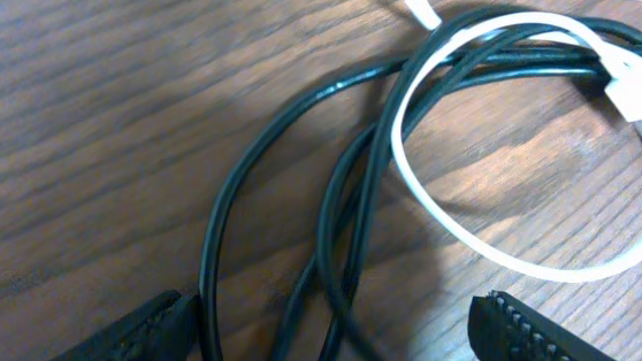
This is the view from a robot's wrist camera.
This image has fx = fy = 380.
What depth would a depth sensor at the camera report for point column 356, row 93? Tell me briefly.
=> That's 4.6 inches.
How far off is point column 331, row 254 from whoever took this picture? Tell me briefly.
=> Depth: 4.2 inches.
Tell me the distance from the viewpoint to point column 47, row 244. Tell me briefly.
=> Depth: 3.9 inches.
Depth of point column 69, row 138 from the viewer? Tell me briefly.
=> Depth: 4.0 inches.
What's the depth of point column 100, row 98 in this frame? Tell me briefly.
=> Point column 100, row 98 sits about 4.1 inches away.
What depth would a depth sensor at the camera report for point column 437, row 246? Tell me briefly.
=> It's roughly 4.5 inches from the lens.
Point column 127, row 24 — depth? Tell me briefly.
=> 4.3 inches.
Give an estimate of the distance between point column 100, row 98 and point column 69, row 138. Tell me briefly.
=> Somewhere around 0.5 inches.
